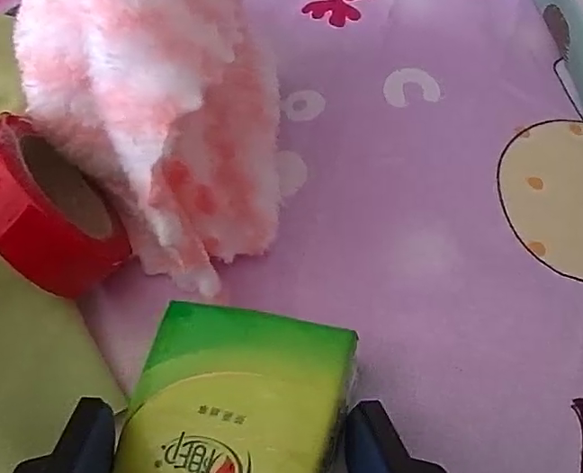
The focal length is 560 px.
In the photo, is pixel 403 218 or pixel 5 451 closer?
pixel 5 451

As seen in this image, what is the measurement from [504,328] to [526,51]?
12.4 centimetres

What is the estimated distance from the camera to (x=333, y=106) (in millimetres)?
189

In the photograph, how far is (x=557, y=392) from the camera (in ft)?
0.432

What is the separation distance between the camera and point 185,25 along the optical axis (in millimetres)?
114

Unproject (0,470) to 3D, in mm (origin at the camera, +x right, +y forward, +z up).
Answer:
(-72, 116, -59)

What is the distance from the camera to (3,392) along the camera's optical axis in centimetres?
12.3

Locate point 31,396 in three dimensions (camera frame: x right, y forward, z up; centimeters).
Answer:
(-6.5, 12.5, -4.0)

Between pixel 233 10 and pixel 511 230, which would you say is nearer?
pixel 233 10

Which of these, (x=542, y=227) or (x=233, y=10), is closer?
(x=233, y=10)

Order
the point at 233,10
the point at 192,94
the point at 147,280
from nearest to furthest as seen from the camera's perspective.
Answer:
the point at 192,94
the point at 233,10
the point at 147,280

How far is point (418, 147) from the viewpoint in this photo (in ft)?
0.584

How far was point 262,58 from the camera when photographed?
0.561 feet

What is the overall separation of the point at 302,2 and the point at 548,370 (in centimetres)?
17.4

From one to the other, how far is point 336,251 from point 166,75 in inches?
2.88

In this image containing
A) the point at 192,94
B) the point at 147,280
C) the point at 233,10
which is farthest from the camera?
the point at 147,280

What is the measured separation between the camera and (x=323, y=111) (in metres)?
0.189

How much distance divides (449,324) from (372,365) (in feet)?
0.080

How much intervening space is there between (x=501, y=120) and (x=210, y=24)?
4.48 inches

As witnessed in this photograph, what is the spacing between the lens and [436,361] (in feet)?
0.455

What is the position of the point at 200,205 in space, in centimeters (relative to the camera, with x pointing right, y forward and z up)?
(-2.3, 13.7, 0.8)

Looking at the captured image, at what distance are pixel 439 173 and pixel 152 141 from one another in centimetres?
10.0

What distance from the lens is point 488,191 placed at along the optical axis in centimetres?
16.7
